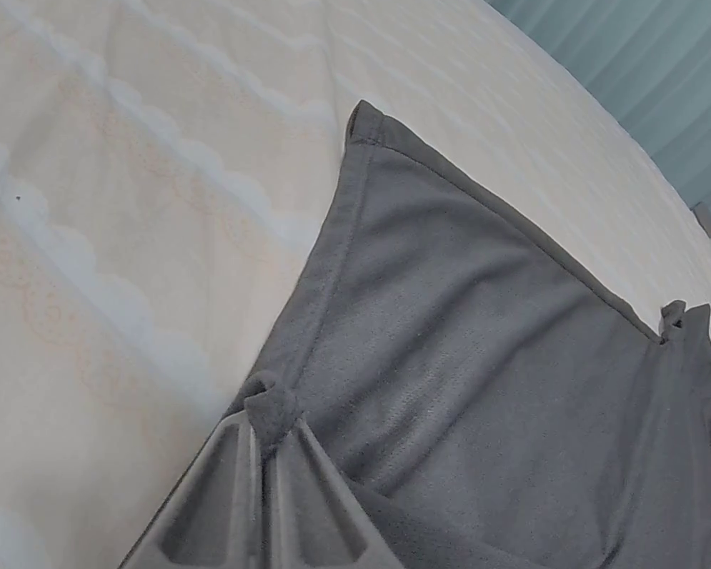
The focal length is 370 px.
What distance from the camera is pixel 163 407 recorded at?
0.348 feet

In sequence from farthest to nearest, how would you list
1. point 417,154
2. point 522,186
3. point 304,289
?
point 522,186 > point 417,154 > point 304,289

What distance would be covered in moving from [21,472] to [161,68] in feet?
0.671

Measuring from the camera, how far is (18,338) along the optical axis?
0.283 ft

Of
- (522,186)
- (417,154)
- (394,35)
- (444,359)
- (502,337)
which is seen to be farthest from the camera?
(394,35)

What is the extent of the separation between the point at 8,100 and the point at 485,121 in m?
0.388

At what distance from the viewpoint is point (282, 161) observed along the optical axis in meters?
0.180

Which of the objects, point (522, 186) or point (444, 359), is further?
point (522, 186)

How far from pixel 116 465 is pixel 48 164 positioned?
0.120m

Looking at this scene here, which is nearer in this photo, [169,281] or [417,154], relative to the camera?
[169,281]

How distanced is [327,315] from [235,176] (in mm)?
77

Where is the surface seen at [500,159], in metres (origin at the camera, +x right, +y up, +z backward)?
(0.134, 0.107, -0.323)

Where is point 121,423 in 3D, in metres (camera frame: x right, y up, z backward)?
(-0.069, -0.045, -0.097)

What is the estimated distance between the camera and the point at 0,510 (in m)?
0.066

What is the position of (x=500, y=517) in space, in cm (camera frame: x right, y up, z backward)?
(6.7, -10.1, -15.1)

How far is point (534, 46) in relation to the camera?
0.911 m

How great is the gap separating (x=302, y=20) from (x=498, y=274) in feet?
0.848

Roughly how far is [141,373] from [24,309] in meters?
0.045

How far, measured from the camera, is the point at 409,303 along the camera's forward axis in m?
0.176

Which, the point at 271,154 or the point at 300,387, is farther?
the point at 271,154

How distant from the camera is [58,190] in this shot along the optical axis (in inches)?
4.35

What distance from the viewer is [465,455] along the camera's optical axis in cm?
15.6

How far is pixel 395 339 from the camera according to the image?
16.3 cm
